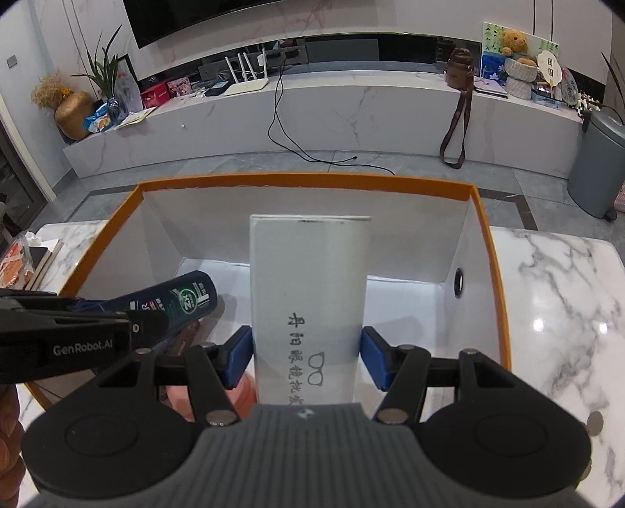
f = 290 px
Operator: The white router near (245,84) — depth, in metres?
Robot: Maybe 1.108 metres.
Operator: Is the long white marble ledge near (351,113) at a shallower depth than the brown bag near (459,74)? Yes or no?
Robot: No.
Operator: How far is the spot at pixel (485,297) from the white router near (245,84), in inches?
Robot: My estimate is 52.0 inches.
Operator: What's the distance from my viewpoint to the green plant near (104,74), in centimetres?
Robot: That's 109.7 centimetres.
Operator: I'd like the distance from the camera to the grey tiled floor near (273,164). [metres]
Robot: It's about 1.185 metres away.
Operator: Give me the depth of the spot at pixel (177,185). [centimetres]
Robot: Looks like 23.1 centimetres.
